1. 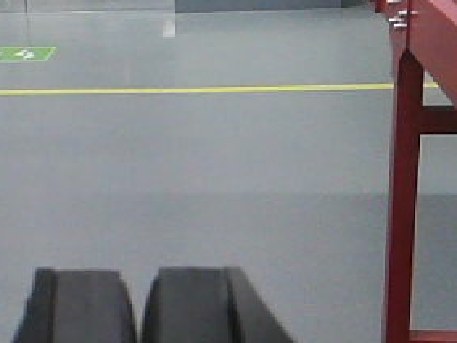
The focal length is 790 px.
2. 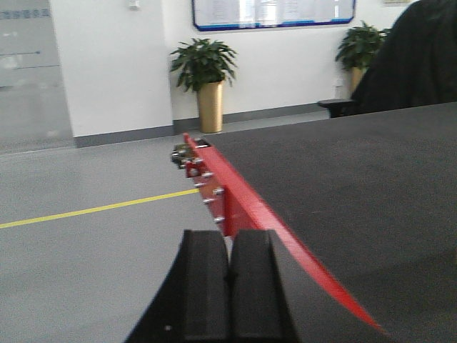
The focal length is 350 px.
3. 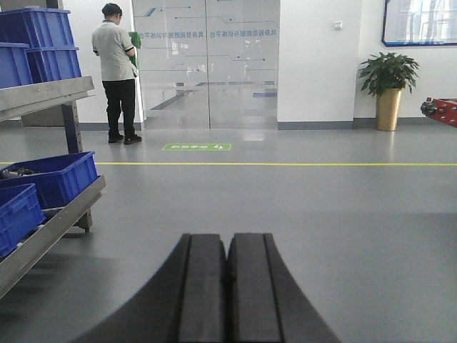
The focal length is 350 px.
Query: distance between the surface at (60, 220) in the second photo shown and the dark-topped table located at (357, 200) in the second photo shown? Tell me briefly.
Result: About 195 cm apart.
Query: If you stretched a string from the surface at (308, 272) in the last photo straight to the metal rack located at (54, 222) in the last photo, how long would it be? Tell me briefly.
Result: About 114 cm apart.
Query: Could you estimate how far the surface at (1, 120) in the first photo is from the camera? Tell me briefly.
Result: That's 287 cm.
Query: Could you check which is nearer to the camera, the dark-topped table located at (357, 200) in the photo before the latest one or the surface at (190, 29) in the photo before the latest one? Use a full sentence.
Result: Pretty sure it's the dark-topped table located at (357, 200) in the photo before the latest one.
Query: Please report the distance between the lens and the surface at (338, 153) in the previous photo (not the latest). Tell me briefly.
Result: 78 cm from the camera.
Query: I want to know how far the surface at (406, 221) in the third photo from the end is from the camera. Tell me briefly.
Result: Around 139 cm.
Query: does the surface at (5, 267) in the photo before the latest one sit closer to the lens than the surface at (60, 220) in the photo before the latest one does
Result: yes
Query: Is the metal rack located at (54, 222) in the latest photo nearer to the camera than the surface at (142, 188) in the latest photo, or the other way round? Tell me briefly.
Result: The metal rack located at (54, 222) in the latest photo.
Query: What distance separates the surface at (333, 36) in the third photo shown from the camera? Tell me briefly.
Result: Maybe 414 cm.
